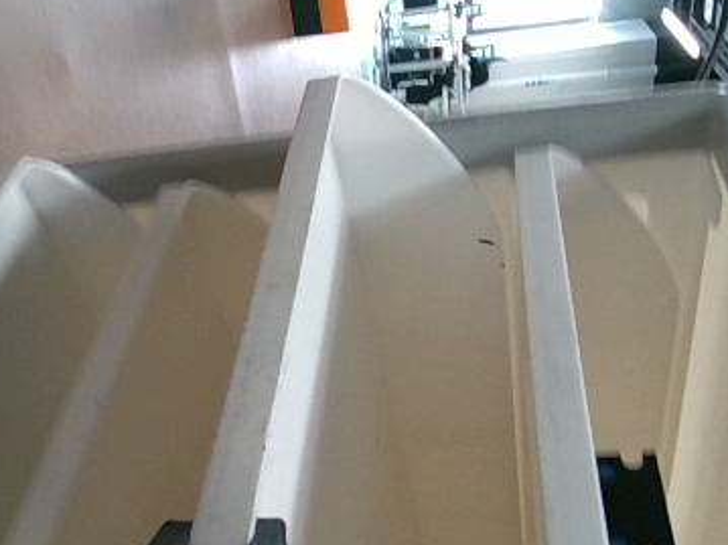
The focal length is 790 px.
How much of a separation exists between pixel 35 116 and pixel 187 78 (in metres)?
0.220

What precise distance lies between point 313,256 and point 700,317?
0.172 meters

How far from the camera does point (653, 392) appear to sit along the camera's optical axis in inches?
13.72

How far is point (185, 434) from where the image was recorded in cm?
27.4

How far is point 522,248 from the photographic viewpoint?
252 mm

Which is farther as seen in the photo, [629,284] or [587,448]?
[629,284]

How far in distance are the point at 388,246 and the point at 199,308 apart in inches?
3.04

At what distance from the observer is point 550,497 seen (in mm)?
185

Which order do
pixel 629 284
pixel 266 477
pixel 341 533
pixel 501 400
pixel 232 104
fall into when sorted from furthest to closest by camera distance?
1. pixel 232 104
2. pixel 629 284
3. pixel 501 400
4. pixel 341 533
5. pixel 266 477

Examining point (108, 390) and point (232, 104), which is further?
point (232, 104)

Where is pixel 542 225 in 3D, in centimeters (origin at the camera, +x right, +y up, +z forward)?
(5.5, 1.5, 25.6)

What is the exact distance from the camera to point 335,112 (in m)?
0.260

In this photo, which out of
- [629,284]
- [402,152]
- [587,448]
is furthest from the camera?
[629,284]

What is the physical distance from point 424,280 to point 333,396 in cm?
6.9

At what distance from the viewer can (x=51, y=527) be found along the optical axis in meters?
0.202

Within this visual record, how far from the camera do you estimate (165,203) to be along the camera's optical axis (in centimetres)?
30.0

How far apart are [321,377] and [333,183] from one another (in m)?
0.068

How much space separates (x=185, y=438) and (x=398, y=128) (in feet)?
0.429

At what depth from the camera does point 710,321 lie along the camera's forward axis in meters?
0.305

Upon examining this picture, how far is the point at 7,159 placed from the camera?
332 millimetres

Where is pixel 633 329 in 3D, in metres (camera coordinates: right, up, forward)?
(0.107, -0.023, 0.330)

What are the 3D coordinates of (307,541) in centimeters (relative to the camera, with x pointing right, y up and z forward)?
(-1.4, -6.7, 19.6)
